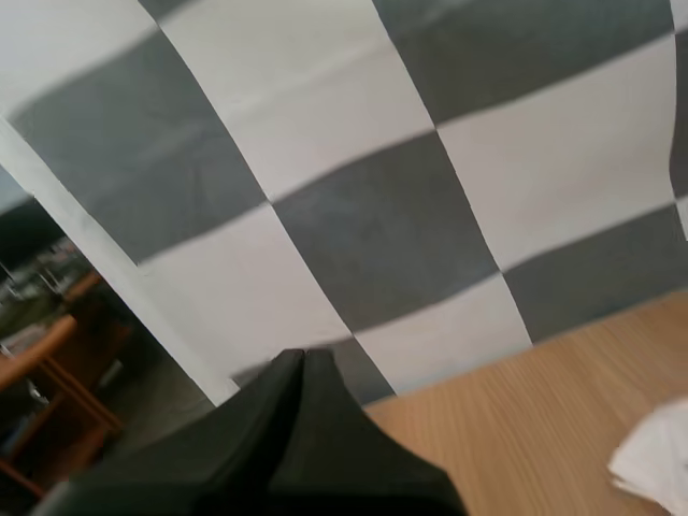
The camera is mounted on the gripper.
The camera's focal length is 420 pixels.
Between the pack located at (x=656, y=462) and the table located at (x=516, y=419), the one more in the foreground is the pack.
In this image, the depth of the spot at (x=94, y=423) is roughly 2.03 meters.
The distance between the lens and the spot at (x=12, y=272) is 2.16 meters.
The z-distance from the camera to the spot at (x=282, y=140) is 0.33 meters.
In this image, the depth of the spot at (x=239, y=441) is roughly 0.07 meters.
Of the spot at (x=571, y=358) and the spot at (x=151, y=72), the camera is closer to the spot at (x=151, y=72).
